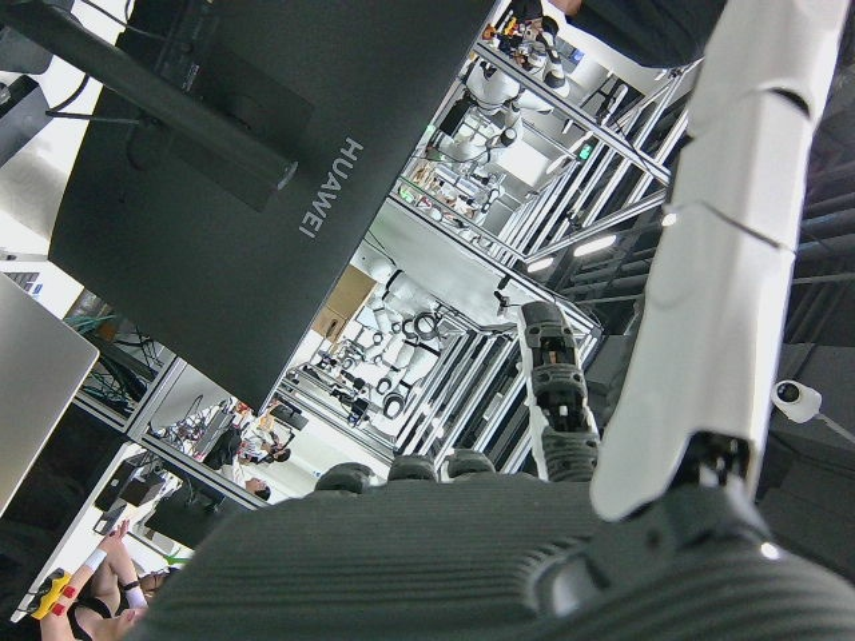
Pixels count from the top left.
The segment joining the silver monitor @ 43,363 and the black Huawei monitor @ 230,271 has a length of 284 millimeters.
